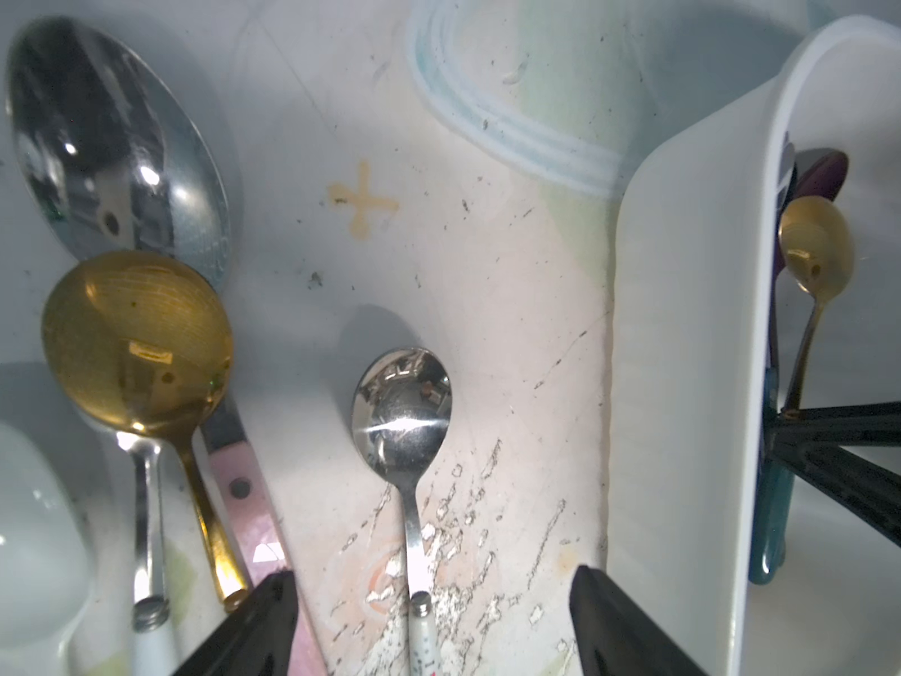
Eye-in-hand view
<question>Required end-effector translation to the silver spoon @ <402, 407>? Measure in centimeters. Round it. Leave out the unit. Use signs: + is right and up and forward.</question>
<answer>(-1, 2, 4)</answer>
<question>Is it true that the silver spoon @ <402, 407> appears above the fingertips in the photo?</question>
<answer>yes</answer>
